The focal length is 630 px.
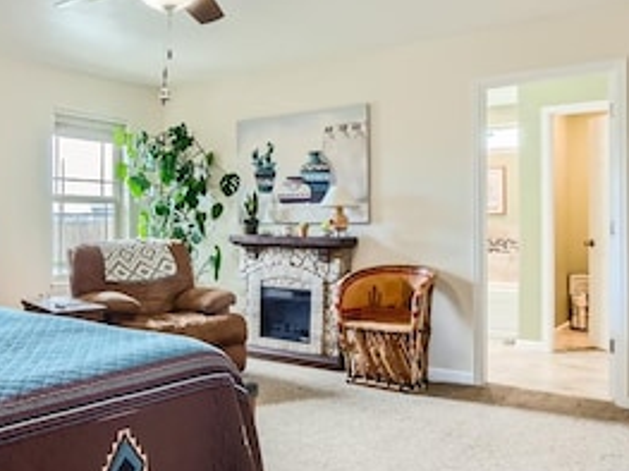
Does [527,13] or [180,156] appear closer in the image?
[527,13]

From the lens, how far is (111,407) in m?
1.66

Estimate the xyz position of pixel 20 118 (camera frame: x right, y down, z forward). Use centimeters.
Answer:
(-241, -96, 475)

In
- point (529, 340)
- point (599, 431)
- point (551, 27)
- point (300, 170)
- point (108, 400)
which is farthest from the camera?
point (529, 340)

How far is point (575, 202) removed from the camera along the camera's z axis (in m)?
7.14

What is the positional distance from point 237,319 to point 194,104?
8.42 feet

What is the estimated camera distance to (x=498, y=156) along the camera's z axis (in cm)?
782

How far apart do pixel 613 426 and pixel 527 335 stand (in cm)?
272

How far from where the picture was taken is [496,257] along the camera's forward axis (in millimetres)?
7720

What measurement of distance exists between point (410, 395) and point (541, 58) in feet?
7.83

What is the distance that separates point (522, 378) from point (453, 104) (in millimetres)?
2080

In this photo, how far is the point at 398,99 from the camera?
507 centimetres

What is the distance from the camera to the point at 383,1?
3.98 meters

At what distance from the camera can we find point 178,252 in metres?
4.77

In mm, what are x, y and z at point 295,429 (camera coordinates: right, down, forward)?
(-140, 1064, 3549)

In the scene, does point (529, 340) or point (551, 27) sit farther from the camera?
point (529, 340)

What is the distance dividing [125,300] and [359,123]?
7.84 feet

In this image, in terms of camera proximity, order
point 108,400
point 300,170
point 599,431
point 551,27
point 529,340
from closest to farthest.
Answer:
point 108,400
point 599,431
point 551,27
point 300,170
point 529,340

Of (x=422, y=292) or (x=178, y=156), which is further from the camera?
(x=178, y=156)

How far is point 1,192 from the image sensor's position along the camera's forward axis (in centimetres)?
460

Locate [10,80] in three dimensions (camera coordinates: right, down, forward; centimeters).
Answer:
(-245, -126, 466)

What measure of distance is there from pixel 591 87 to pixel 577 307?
7.08 ft

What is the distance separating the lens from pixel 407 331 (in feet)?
14.8
